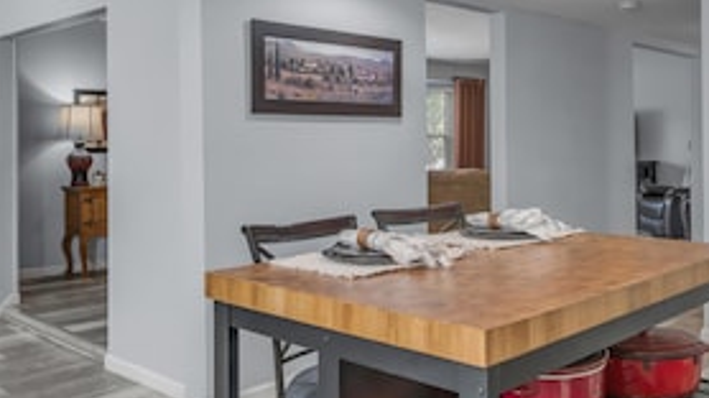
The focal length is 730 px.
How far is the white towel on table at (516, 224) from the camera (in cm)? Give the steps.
Edge pixels: (463, 226), (582, 230)
True size ≈ 37.8 cm
Size in pixels = √((582 - 463)² + (230 - 226)²) = 119 px
Distance from the camera = focal length × true size / size in pixels = 730 × 37.8 / 119 = 231.9 cm
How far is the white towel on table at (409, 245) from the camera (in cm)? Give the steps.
Edge pixels: (342, 242), (462, 254)
True size ≈ 30.0 cm
Size in pixels = √((462 - 342)² + (254 - 242)²) = 121 px
Distance from the camera = focal length × true size / size in pixels = 730 × 30.0 / 121 = 181.0 cm
